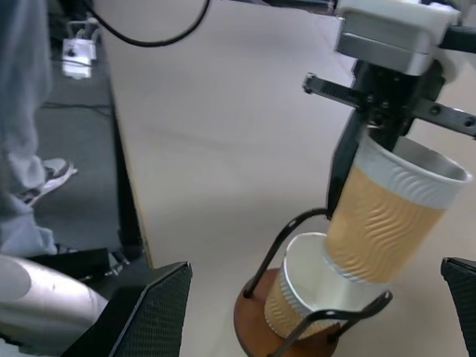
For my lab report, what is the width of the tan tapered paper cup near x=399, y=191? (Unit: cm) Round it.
About 6 cm, judging by the image.
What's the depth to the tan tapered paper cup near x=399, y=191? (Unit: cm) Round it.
21 cm, roughly.
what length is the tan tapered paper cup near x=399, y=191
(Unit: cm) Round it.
10 cm end to end.
